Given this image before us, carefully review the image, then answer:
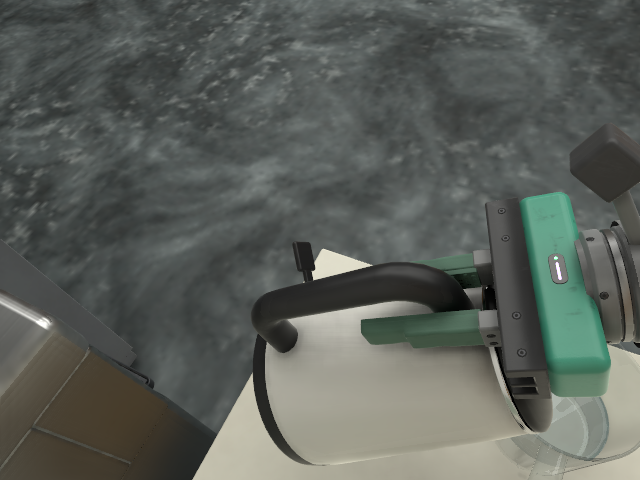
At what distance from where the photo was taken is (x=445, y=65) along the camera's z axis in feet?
7.42

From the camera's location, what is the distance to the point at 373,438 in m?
0.34

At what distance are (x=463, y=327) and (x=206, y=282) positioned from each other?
1.53 metres

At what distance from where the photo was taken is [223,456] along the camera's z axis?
544mm

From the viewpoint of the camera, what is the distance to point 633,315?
0.23 meters

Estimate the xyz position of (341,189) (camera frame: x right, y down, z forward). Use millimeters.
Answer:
(89, -208, 1887)

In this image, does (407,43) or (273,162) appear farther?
(407,43)

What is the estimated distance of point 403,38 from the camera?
96.01 inches

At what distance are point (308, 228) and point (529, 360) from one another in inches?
62.01

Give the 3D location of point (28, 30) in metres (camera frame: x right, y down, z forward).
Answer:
(-1.933, -1.389, 3.040)

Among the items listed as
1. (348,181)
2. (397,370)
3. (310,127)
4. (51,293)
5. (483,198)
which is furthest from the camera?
(310,127)

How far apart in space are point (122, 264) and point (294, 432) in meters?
1.64

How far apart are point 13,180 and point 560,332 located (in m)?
2.54

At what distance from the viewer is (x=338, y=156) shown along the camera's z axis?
6.555ft

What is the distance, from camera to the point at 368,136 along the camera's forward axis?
2.04 m

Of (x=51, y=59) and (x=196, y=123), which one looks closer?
(x=196, y=123)

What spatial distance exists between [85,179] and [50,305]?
1107 mm

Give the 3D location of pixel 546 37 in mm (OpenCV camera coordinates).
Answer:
(1130, -1010, 2286)

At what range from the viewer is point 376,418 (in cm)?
32.8

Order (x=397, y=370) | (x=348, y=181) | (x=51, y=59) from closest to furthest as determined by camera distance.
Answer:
(x=397, y=370) → (x=348, y=181) → (x=51, y=59)

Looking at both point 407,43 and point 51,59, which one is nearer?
point 407,43

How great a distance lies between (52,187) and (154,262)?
752mm

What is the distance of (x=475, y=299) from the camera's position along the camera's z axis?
12.15 inches
